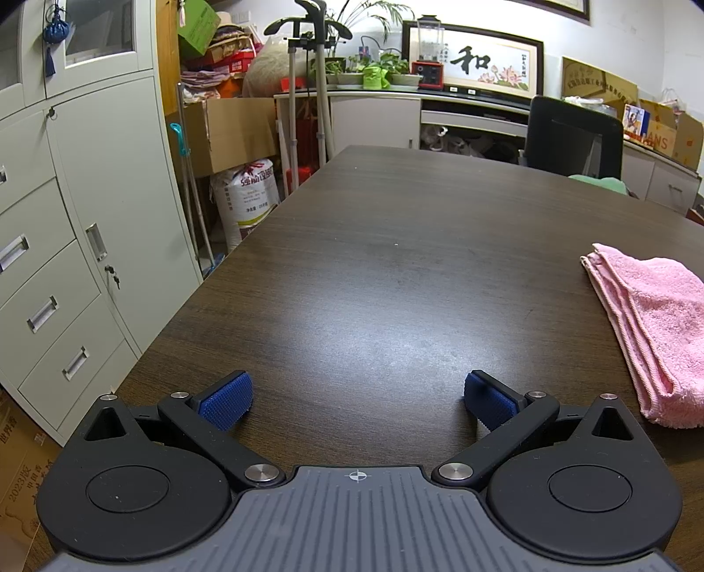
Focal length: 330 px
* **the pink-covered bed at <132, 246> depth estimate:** Not in the image
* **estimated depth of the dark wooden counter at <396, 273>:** 0.23 meters
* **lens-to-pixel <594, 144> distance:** 0.96 meters
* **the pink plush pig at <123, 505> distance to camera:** Not in view
